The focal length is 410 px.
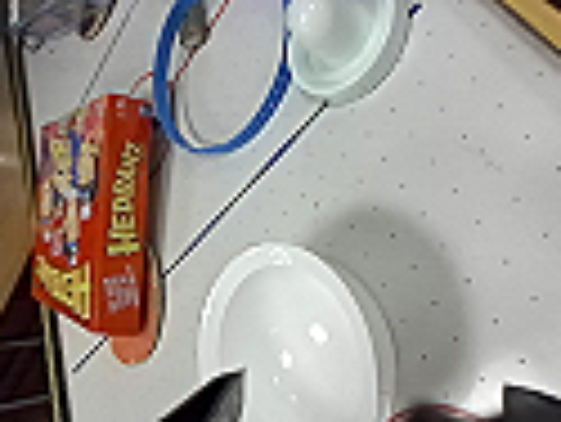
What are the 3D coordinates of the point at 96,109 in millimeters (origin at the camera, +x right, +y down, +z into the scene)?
(-199, -110, 456)

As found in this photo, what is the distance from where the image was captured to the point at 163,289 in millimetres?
467

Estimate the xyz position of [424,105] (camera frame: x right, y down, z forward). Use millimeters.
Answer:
(93, -68, 256)

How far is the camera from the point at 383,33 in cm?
26.8

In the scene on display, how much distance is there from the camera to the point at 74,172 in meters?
0.505

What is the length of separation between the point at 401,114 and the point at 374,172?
4.3 cm

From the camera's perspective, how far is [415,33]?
26.7cm

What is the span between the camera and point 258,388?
0.290 meters

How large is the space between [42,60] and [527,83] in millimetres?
991

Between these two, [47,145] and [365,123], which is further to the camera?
[47,145]

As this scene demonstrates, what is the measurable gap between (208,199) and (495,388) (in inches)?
11.81

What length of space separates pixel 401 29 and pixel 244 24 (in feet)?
0.592

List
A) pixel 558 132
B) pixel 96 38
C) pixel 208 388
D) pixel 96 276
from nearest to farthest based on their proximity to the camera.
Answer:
pixel 208 388 < pixel 558 132 < pixel 96 276 < pixel 96 38

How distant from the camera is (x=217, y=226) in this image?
0.401 m

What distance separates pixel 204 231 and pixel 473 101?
28.1 centimetres

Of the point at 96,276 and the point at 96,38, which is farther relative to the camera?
the point at 96,38

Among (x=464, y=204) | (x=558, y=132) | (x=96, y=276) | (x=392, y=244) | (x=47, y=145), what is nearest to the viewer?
(x=558, y=132)

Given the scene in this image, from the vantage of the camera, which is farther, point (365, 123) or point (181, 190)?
point (181, 190)

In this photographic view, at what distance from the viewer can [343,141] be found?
0.299m

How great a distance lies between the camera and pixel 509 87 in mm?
221

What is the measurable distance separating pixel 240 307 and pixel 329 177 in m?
0.115

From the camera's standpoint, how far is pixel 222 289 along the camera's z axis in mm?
288

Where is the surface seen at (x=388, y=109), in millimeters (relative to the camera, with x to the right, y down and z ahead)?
(74, -69, 274)
